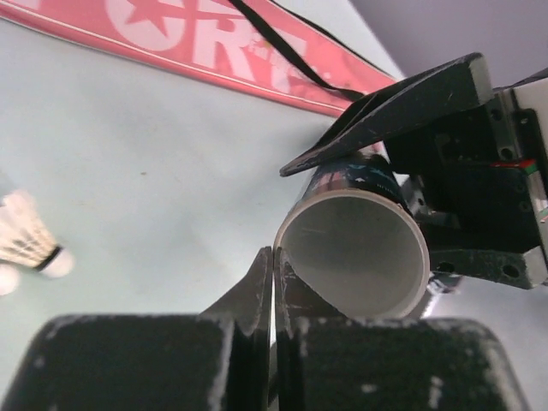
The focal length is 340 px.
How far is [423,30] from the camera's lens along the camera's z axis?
0.647 m

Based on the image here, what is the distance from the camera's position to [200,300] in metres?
0.368

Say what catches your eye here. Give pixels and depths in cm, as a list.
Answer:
- white shuttlecock (30, 244): 27.9 cm

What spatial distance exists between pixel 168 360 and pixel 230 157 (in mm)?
407

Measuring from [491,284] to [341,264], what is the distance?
60.4 centimetres

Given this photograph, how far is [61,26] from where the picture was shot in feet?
1.163

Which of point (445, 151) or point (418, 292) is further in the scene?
point (445, 151)

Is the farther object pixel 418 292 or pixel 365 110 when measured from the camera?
pixel 365 110

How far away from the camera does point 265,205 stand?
43.6cm

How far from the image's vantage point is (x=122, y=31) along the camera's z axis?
0.383m

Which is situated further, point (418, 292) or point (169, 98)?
point (169, 98)

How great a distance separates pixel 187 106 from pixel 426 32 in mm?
511

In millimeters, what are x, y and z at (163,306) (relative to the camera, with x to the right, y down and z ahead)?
(-119, 102, 349)

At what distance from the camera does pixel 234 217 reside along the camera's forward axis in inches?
16.20

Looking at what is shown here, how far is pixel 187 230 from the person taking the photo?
1.245 ft

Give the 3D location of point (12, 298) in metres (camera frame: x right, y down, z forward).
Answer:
(-0.233, 0.079, 0.292)

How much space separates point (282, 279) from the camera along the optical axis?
0.338 feet

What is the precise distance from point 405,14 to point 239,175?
0.502m
